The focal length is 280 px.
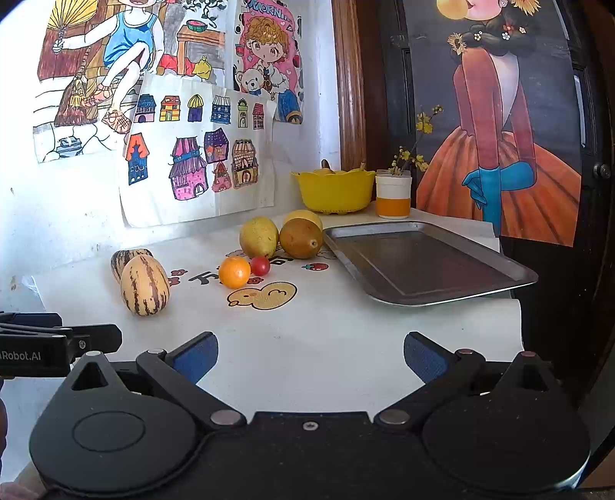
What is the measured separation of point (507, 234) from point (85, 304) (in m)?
1.040

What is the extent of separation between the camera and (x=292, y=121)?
2.196 ft

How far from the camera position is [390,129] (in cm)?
86.6

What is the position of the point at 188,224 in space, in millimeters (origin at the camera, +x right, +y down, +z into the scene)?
(-212, -71, 469)

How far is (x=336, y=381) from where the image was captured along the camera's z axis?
16.0 cm

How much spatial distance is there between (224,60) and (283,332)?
539mm

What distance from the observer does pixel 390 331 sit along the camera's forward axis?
0.676 feet

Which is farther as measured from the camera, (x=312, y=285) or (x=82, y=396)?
(x=312, y=285)

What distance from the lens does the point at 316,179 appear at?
60.5cm

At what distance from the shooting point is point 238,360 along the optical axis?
18.0cm

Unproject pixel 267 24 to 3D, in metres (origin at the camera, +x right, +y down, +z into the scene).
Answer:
(-0.104, -0.583, 0.509)

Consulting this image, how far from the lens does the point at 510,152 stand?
684 mm

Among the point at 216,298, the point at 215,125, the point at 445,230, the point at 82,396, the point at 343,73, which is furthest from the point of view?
the point at 343,73

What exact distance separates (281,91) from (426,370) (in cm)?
69.7

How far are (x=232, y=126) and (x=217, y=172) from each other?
10.2 cm

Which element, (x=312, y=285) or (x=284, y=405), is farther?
(x=312, y=285)

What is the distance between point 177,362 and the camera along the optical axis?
0.089m

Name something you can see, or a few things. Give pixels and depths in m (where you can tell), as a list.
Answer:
- orange-and-white cup (393, 194): 0.585 m
- yellow fruit (303, 215)
- cherry tomato (260, 265): 0.313 m
